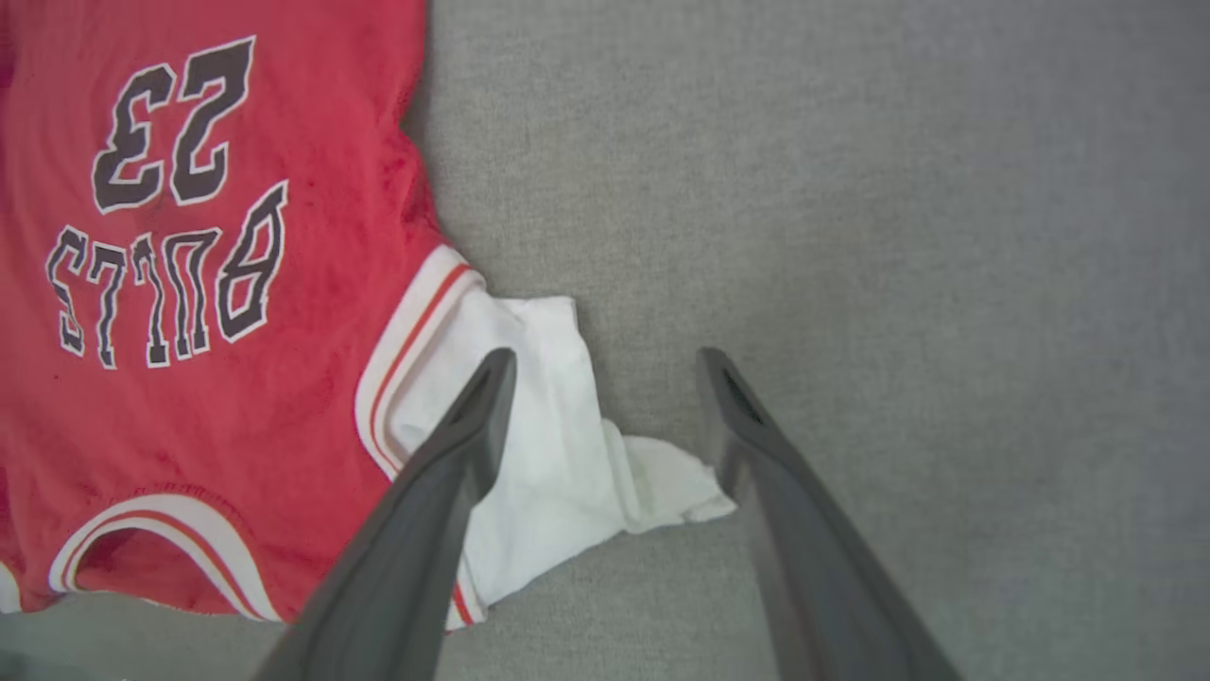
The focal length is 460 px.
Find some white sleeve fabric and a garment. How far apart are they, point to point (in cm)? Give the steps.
White sleeve fabric: pixel (594, 483), depth ≈ 16.0 cm
Garment: pixel (237, 280), depth ≈ 19.8 cm
Gap in the image plane ≈ 17.5 cm
Depth gap = 19.8 - 16.0 = 3.8 cm
Distance = √(gap in the image plane² + depth gap²) = √(17.5² + 3.8²) = 17.9 cm
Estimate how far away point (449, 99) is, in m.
0.190
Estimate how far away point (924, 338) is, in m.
0.152
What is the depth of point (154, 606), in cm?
22.0
